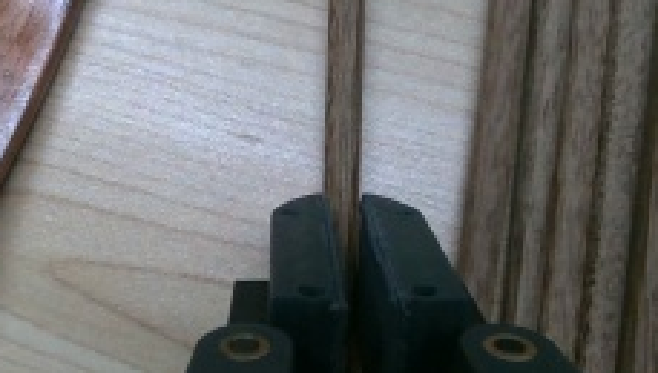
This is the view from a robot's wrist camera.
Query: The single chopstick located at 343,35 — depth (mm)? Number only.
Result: 120
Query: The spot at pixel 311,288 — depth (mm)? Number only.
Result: 76
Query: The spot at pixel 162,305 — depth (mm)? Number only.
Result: 111
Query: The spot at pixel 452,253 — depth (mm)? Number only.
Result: 114
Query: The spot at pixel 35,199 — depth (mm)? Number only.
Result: 114
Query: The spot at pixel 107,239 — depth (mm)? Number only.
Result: 113
